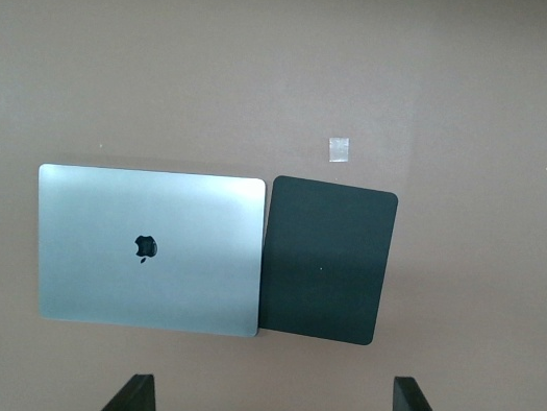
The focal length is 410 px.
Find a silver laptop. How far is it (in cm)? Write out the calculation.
Position in the image: (143, 248)
Edge pixels: (39, 242), (260, 258)
Size in the image = sqrt((260 - 39)**2 + (258 - 242)**2) = 222 px
True size ~ 30.3 cm
Distance = focal length * true size / size in the image = 410 * 30.3 / 222 = 56.0 cm
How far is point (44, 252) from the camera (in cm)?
54.4
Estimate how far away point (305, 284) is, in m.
0.54
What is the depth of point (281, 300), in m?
0.54
